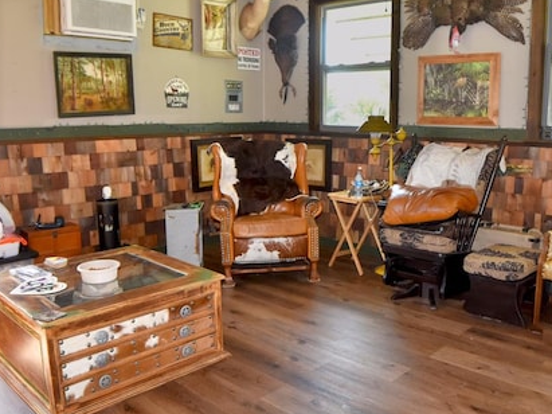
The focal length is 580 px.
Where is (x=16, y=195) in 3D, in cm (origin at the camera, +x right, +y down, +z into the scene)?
(-184, -8, 429)

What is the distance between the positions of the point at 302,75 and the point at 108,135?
1.89 meters

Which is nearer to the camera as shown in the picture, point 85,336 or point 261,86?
point 85,336

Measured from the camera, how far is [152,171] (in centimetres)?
502

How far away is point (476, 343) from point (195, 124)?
323 cm

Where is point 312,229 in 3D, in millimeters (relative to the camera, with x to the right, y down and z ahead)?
(272, 164, 4263)

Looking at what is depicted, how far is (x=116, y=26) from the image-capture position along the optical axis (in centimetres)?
459

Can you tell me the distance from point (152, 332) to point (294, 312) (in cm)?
115

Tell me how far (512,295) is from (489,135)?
139 cm

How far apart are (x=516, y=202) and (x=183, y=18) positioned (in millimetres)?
3194

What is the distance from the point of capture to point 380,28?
16.0 feet

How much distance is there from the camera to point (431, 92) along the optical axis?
449 cm

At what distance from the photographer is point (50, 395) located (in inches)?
98.2

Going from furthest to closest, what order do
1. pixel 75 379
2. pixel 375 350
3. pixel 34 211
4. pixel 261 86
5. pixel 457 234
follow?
1. pixel 261 86
2. pixel 34 211
3. pixel 457 234
4. pixel 375 350
5. pixel 75 379

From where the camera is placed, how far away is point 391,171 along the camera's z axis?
4.55 metres

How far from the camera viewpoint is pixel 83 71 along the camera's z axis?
454 cm

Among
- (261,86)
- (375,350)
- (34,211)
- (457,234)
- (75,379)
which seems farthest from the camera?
(261,86)

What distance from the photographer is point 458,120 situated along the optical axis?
14.3 ft

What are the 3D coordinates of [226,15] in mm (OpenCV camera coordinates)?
(-456, -1781, 5389)

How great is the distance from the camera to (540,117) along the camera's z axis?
393 cm

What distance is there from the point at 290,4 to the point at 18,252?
3.26 meters

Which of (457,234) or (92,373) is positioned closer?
(92,373)

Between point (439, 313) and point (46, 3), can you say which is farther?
point (46, 3)
